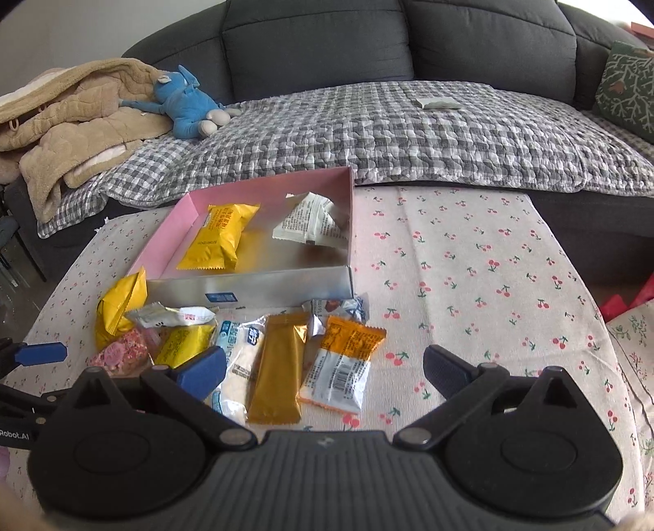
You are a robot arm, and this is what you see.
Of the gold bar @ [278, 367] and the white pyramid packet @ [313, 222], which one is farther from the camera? The white pyramid packet.
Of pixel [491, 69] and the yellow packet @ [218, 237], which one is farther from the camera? Pixel [491, 69].
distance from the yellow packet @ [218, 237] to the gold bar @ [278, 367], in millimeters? About 161 mm.
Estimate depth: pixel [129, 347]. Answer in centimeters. About 25.3 cm.
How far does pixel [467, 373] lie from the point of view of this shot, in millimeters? About 84 mm.
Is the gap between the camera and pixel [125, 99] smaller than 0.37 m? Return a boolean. False
